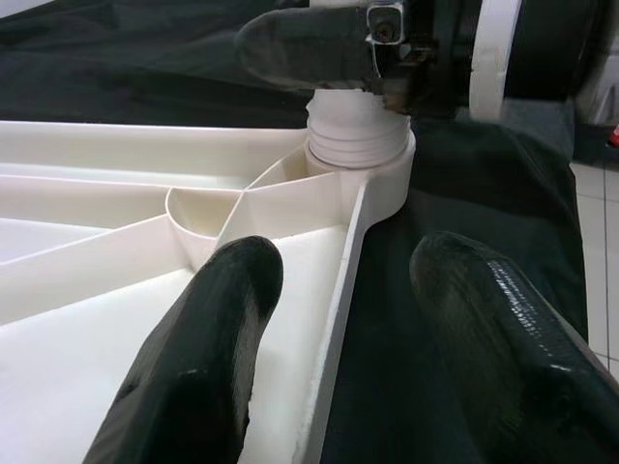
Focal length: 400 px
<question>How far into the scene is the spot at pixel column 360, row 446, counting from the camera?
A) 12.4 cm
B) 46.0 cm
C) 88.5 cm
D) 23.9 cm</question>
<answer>A</answer>
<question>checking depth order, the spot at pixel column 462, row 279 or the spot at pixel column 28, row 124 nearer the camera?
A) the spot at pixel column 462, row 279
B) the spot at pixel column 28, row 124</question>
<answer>A</answer>
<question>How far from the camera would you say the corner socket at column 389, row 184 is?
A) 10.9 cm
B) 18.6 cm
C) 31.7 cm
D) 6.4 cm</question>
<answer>B</answer>
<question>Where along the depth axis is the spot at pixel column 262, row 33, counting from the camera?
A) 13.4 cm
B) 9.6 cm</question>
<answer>A</answer>
